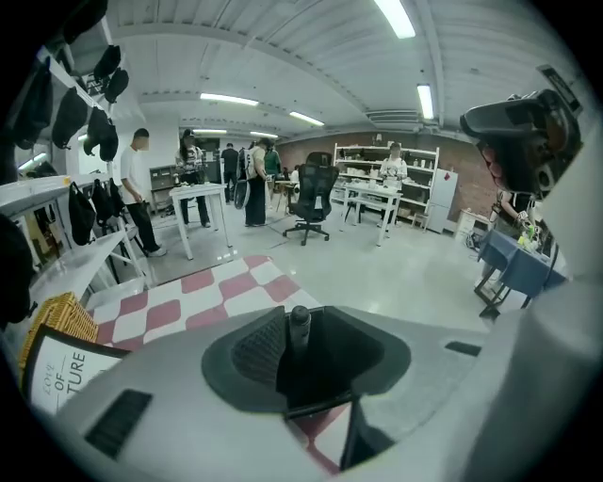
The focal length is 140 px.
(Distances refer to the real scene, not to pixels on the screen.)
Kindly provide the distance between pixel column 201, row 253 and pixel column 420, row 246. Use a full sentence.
Between pixel column 201, row 253 and pixel column 420, row 246, the distance is 3.3 m.
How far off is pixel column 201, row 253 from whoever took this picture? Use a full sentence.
The distance from the camera to pixel column 201, row 253 is 1.5 m.
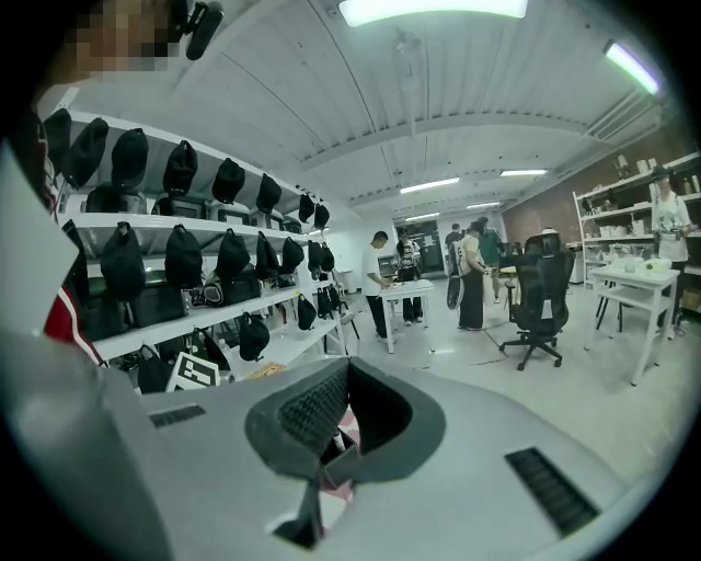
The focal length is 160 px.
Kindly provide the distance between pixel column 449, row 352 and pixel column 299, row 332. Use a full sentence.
Between pixel column 449, row 352 and pixel column 299, row 332, the distance is 1.6 m.
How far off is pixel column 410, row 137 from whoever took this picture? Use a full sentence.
The distance from the camera to pixel column 410, row 137 is 1.7 m.
